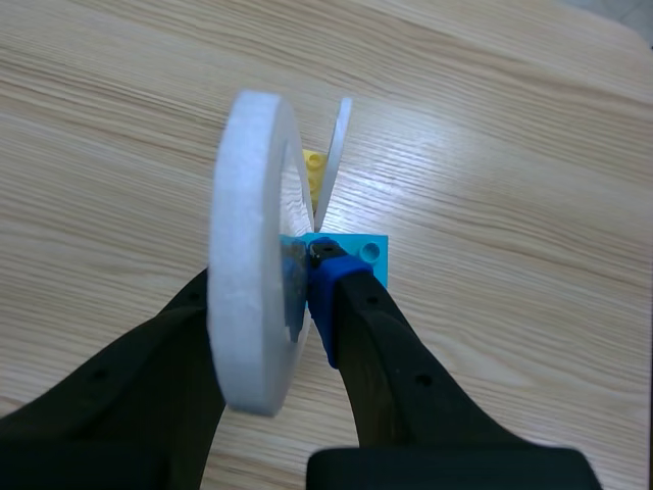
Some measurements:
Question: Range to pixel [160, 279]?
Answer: Approximately 0.243 meters.

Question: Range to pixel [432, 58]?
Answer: Approximately 0.321 meters.

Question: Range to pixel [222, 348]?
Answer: Approximately 0.075 meters.

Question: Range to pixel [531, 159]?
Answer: Approximately 0.314 meters.

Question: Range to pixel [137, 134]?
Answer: Approximately 0.263 meters.

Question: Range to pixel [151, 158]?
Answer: Approximately 0.260 meters.

